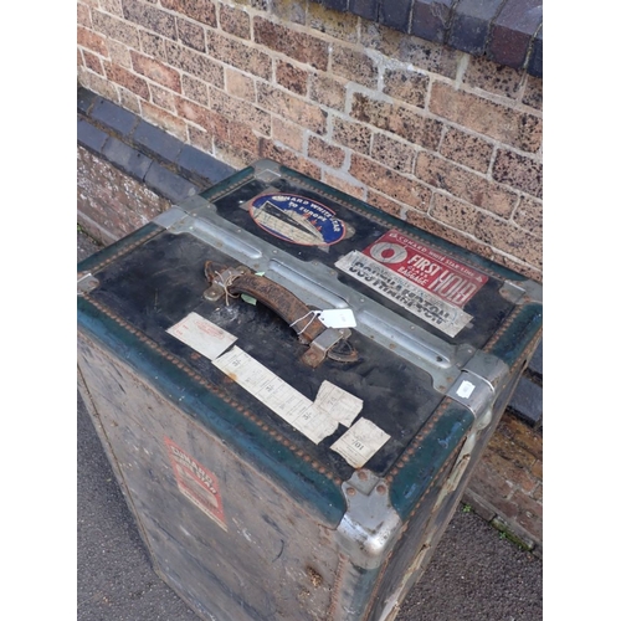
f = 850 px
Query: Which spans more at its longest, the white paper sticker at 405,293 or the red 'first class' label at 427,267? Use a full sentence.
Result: In reality, between the white paper sticker at 405,293 and the red 'first class' label at 427,267, the bigger object is the white paper sticker.
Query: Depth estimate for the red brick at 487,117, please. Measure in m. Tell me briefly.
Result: The red brick at 487,117 sits 1.54 m from the camera.
